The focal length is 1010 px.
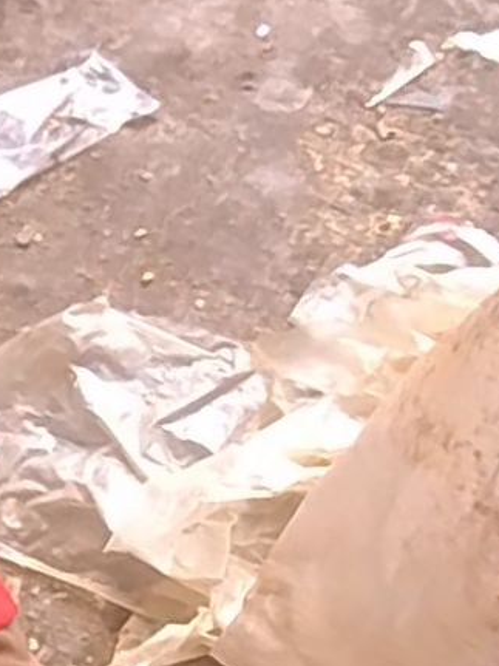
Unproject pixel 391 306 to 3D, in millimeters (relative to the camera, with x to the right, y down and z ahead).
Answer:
(118, -20, 852)

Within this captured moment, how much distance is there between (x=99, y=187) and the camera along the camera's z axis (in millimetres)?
1065

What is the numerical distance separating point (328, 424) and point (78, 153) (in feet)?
1.463

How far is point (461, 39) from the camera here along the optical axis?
49.48 inches

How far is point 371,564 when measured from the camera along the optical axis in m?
0.375

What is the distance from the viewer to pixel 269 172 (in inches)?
42.63

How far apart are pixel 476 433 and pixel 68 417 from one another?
0.600 metres

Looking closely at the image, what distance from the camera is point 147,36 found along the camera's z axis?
3.998ft

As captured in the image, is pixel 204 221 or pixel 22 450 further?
pixel 204 221

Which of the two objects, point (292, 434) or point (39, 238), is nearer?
point (292, 434)

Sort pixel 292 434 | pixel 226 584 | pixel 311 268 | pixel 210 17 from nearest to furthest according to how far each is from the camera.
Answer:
1. pixel 226 584
2. pixel 292 434
3. pixel 311 268
4. pixel 210 17

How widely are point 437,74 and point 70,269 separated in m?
0.501

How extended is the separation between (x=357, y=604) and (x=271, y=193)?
2.372 feet

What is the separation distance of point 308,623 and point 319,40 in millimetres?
947

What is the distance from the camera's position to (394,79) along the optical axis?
1.200 metres

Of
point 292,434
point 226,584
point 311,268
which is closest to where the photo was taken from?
point 226,584

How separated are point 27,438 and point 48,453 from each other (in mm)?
27

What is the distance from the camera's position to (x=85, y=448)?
867 mm

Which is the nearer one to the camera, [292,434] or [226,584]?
[226,584]

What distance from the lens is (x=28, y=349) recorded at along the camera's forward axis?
2.969ft

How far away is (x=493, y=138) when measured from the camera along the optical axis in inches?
45.28

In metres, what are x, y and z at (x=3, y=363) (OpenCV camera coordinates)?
(-0.217, 0.029, 0.907)

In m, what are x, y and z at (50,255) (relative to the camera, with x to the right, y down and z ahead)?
(-0.195, -0.073, 1.017)
